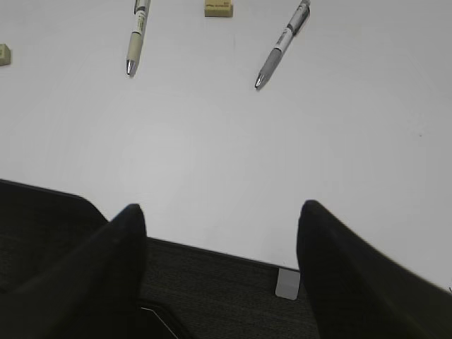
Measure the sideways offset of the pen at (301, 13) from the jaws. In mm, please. 98 mm right
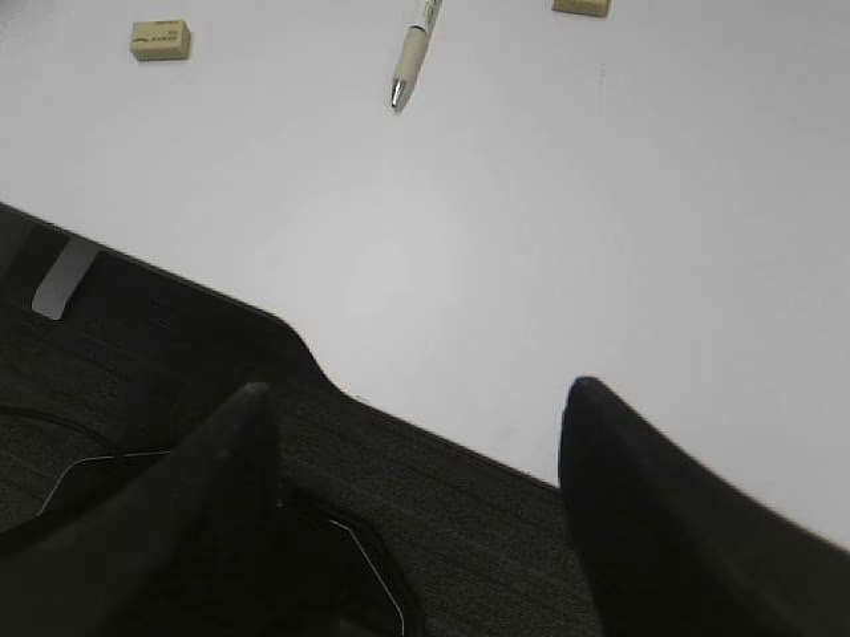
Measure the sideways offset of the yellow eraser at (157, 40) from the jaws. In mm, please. 154 mm left
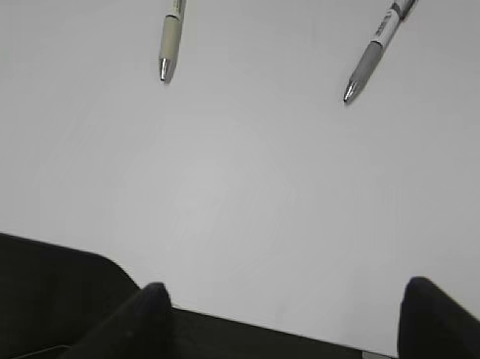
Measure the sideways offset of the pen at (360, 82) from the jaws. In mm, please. 60 mm right
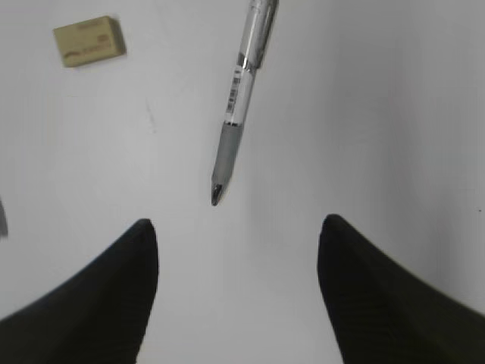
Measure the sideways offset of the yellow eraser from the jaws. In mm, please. 77 mm left
